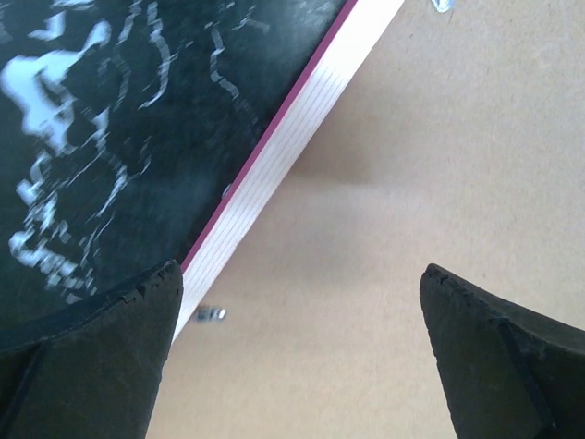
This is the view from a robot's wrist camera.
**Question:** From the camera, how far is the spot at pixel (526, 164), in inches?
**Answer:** Estimated at 7.2 inches.

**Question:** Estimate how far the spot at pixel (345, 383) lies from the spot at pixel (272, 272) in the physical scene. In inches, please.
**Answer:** About 3.7 inches.

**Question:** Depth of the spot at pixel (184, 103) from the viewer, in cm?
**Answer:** Its depth is about 17.2 centimetres.

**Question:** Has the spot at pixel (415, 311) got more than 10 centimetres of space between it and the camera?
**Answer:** Yes

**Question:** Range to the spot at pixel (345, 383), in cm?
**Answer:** 24.3 centimetres.

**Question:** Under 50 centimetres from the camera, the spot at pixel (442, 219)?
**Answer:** Yes

